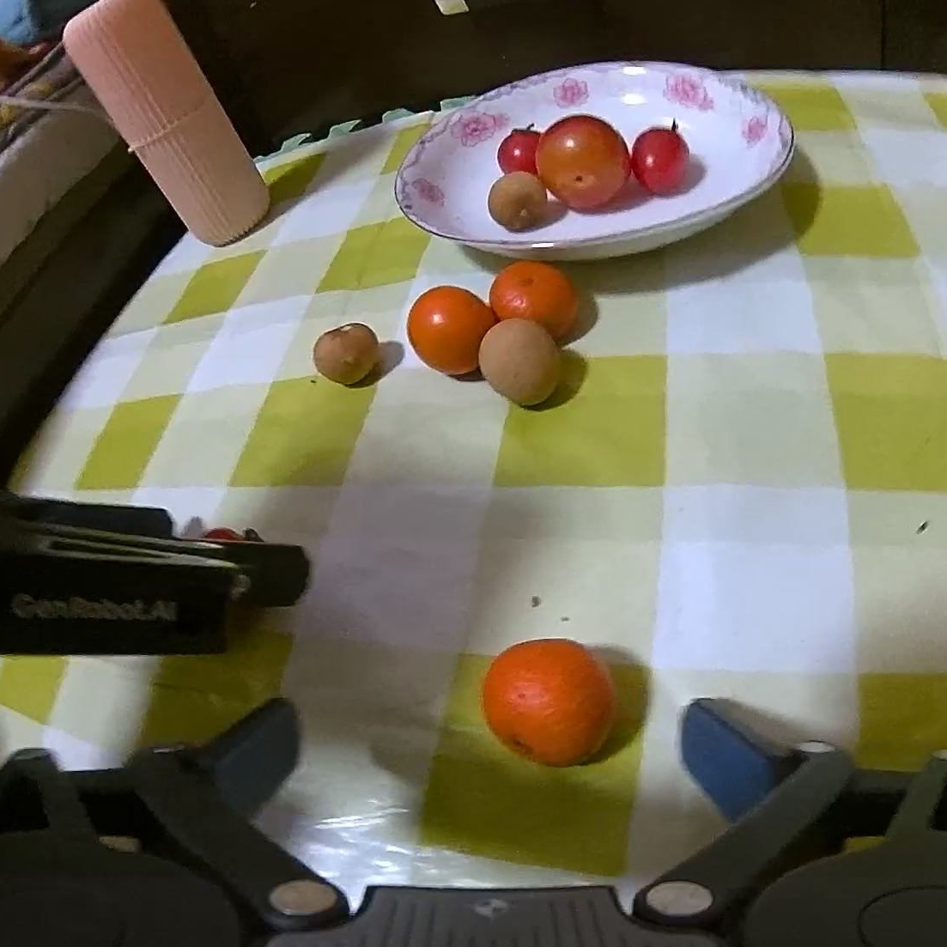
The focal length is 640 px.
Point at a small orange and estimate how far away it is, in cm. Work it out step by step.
Position in the image: (549, 711)
Edges: (480, 703), (616, 703)
Apparent span = 616 - 480 = 136 px
Physical span: about 3.2 cm
Distance = focal length * physical span / apparent span = 640 * 3.2 / 136 = 15.1 cm
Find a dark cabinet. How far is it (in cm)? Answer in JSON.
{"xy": [570, 15], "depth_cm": 28.2}
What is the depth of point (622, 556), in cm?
18.1
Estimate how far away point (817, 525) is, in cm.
16.6
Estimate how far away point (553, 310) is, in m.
0.212
